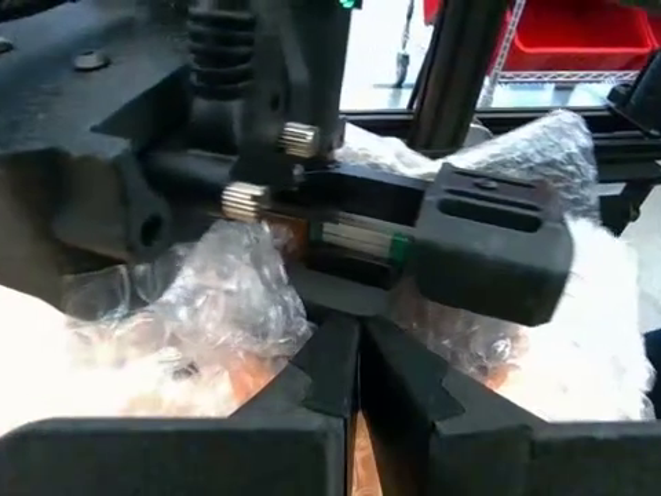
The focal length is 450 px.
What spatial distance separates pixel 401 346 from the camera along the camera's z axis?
8.3 cm

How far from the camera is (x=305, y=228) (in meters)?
0.112

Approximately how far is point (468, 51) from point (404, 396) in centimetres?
25.4

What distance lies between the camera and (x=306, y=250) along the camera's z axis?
4.50 inches

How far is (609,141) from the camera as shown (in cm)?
37.6

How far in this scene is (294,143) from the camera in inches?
4.20

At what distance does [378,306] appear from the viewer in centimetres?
11.2

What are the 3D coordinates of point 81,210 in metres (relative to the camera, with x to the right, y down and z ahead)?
(-0.046, -0.007, 0.081)

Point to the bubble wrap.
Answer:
(269, 310)

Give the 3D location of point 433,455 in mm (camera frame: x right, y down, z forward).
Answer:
(13, 27, 58)

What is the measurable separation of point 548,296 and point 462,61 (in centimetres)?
22.3

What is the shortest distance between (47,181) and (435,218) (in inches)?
2.95

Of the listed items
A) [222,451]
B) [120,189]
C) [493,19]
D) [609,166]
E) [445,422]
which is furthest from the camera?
[609,166]

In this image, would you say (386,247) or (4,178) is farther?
(386,247)

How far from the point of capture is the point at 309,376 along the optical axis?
0.228 feet

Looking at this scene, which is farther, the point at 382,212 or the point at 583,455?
the point at 382,212

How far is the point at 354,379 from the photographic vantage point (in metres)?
0.075

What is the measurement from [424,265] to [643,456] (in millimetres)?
61
